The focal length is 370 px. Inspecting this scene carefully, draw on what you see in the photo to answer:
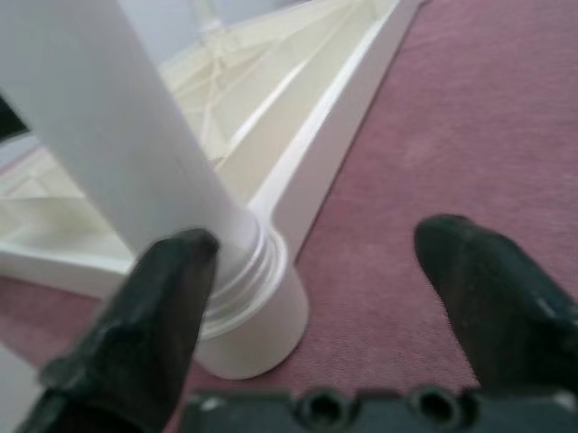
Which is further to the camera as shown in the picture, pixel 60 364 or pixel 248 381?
pixel 248 381

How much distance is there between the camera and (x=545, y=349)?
2.36 inches

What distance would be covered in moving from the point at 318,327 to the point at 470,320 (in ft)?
0.240

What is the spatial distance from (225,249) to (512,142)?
16.8cm

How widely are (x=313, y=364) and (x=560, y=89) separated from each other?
0.213m

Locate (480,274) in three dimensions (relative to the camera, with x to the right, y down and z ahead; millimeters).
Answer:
(39, 13, 74)

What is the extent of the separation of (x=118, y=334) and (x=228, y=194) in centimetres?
5.7

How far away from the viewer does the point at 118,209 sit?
95 millimetres

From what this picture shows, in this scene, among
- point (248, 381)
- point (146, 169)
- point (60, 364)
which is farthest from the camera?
point (248, 381)

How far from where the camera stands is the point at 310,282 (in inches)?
6.33

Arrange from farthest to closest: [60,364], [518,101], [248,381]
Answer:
[518,101] > [248,381] > [60,364]

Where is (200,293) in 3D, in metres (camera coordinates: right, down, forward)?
(-0.021, 0.019, 0.086)

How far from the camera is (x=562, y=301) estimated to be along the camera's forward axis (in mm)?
61

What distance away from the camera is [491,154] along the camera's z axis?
0.621 feet

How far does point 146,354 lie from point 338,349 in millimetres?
84

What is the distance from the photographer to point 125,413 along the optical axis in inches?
2.51

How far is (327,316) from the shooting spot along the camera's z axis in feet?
0.476

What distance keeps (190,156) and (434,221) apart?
0.218 ft

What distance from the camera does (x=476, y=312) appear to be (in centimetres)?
7.6

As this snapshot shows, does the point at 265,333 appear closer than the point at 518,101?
Yes

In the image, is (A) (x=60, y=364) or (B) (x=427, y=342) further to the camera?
(B) (x=427, y=342)

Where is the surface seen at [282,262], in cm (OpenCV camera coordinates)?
(-0.3, 1.8, 13.0)

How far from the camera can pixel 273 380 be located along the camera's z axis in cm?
13.1
